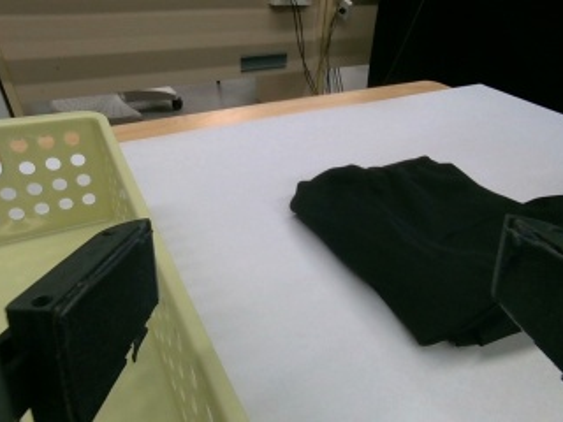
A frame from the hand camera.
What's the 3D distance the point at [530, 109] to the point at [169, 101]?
About 179.9cm

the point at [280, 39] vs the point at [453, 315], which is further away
The point at [280, 39]

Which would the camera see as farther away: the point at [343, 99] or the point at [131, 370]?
The point at [343, 99]

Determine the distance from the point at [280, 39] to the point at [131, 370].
About 152.7cm

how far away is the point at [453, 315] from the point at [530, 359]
About 5.2cm

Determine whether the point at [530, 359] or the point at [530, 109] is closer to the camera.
The point at [530, 359]

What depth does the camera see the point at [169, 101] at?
About 201.5cm

